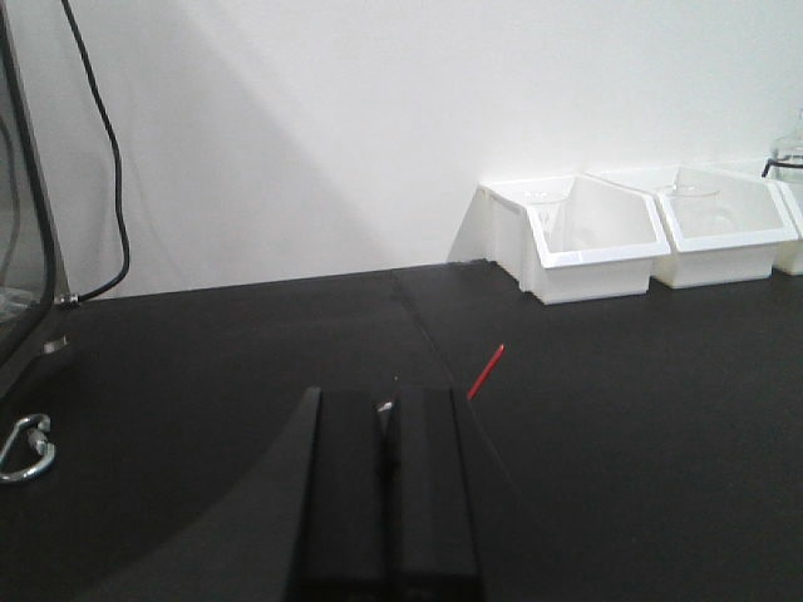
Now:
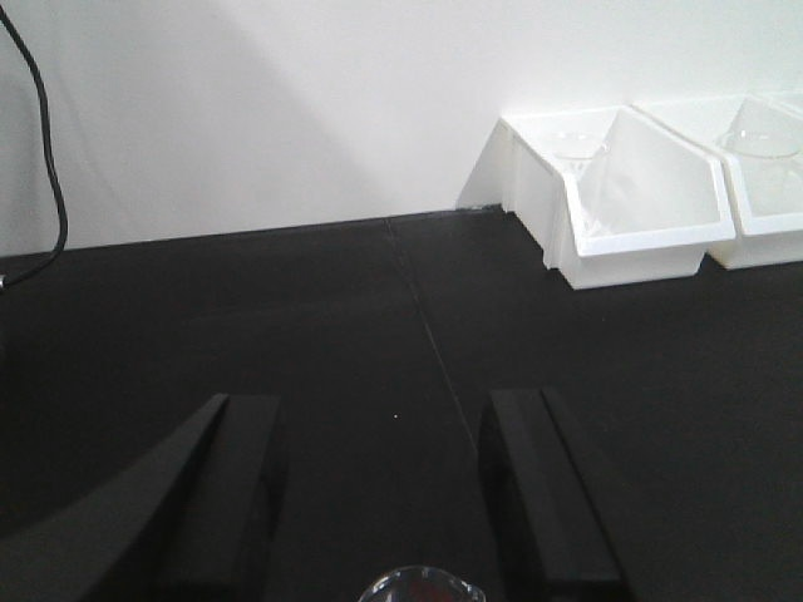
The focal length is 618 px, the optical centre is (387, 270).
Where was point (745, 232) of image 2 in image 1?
[679, 249]
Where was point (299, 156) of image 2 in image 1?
[316, 216]
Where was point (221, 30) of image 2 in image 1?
[258, 117]
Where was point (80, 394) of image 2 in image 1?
[138, 377]
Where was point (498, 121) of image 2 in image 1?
[478, 187]
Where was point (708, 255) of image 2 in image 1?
[655, 277]
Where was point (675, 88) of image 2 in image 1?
[621, 161]
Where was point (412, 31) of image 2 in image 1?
[405, 117]
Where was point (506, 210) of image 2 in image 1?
[489, 260]
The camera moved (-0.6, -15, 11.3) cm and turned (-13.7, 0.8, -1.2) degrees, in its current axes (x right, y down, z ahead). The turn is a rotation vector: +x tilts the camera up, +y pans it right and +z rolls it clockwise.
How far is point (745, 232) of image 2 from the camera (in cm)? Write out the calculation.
Match in image 1: (679, 249)
Lens distortion: small
Corrected for the turn = (679, 249) rotated by (13.7, -0.8, 1.2) degrees = (681, 104)
Disparity in y = 104 - 232 = -128 px
Pixels from centre = 104 - 270 = -166 px
Depth = (focal length · move down - pixels from centre · move ahead) / disparity = (618 · (-15) - (-166) · 11.3) / (-128) = (-9270 - (-1875.8)) / (-128) = -7394.2 / (-128) = 57.8 cm
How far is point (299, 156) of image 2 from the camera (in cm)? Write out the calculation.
Match in image 1: (316, 216)
Lens distortion: small
Corrected for the turn = (316, 216) rotated by (13.7, -0.8, 1.2) degrees = (306, 59)
Disparity in y = 59 - 156 = -97 px
Pixels from centre = 59 - 270 = -211 px
Depth = (focal length · move down - pixels from centre · move ahead) / disparity = (618 · (-15) - (-211) · 11.3) / (-97) = (-9270 - (-2384.3)) / (-97) = -6885.7 / (-97) = 71.0 cm
